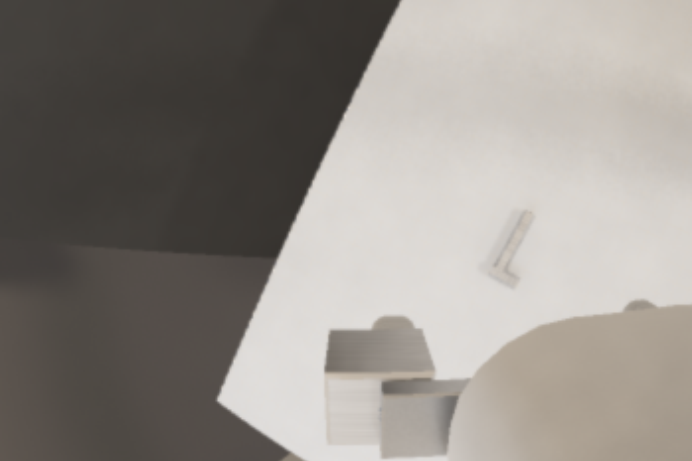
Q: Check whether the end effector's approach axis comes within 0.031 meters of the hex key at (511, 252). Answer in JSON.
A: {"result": false}
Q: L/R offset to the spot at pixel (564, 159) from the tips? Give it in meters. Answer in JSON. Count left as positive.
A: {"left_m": -0.099}
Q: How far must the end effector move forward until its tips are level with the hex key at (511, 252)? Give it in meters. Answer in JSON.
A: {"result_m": 0.168}
